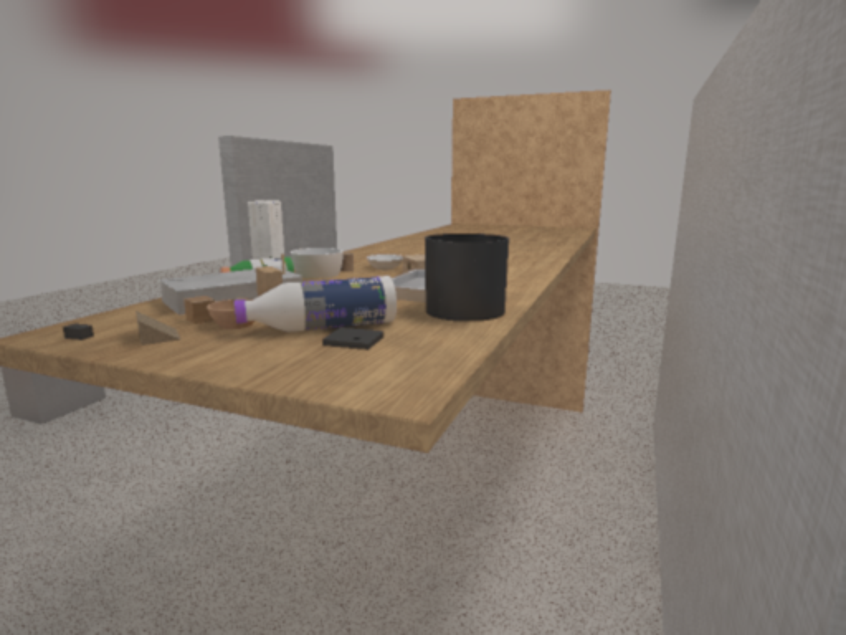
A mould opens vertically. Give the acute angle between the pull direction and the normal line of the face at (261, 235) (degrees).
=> 90 degrees
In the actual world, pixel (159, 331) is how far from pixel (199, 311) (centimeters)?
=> 9.3 centimetres
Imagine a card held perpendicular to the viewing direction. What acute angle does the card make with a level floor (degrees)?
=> 75 degrees
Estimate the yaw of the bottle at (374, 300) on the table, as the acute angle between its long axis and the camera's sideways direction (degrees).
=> 21 degrees
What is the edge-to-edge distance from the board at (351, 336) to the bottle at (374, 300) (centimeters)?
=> 1.2 centimetres
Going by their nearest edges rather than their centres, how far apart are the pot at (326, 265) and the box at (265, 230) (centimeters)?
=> 1.3 centimetres
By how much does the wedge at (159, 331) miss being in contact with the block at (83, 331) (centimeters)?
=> 5.4 centimetres
